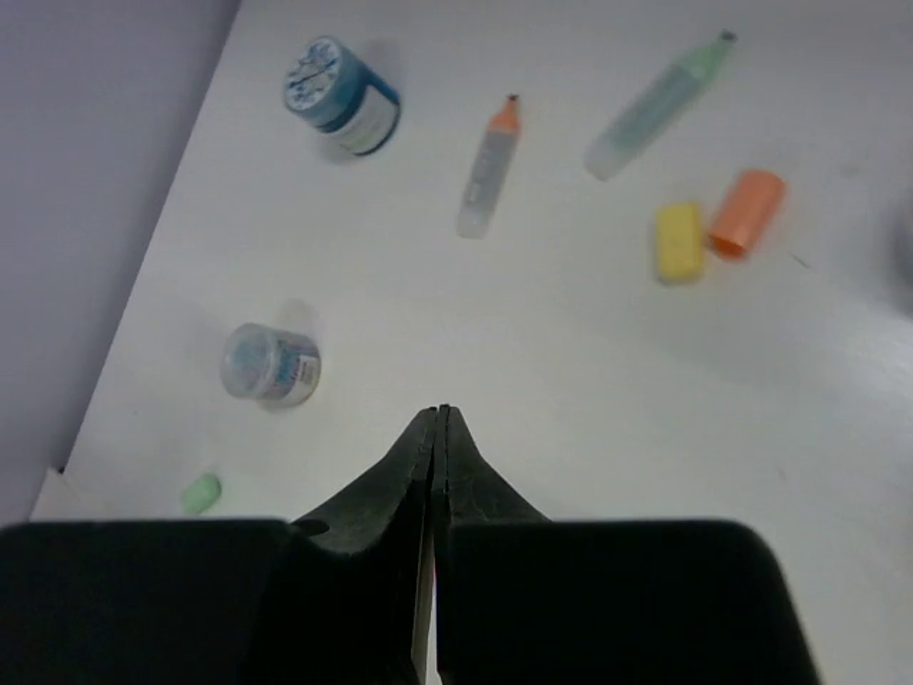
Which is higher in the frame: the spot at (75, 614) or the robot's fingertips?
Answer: the robot's fingertips
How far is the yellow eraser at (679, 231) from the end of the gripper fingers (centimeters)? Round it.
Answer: 21cm
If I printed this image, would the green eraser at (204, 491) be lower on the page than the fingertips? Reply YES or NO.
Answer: YES
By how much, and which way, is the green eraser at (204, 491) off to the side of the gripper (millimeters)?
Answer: 217mm to the left
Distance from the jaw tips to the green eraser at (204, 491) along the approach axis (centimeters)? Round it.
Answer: 14cm
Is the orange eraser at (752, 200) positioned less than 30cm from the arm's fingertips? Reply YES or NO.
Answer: YES
